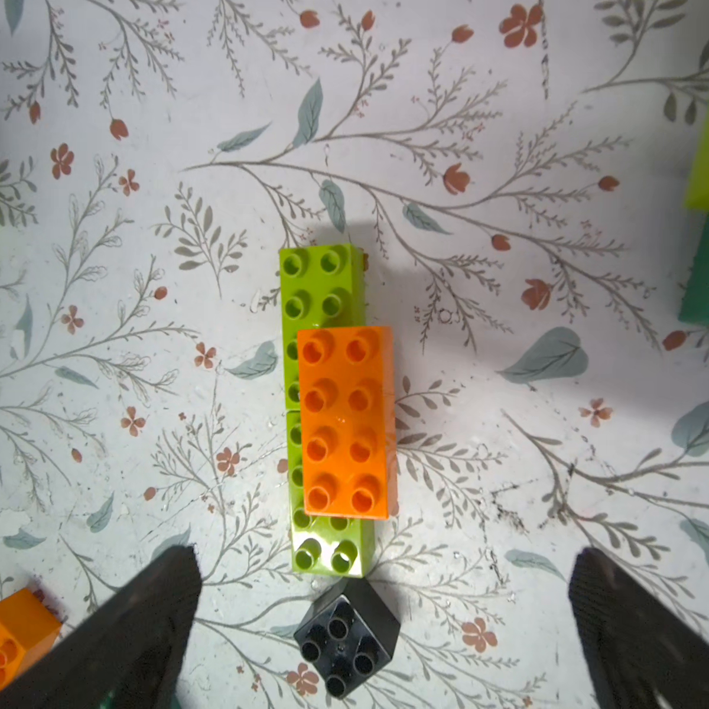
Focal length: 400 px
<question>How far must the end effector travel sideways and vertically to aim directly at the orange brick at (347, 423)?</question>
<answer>Left by 0.015 m and up by 0.002 m.</answer>
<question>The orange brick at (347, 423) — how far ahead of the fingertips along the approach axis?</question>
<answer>Around 0.053 m.</answer>
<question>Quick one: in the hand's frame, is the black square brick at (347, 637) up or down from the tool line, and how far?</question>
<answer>Down by 0.088 m.</answer>
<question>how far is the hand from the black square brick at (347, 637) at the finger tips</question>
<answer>Around 0.096 m.</answer>
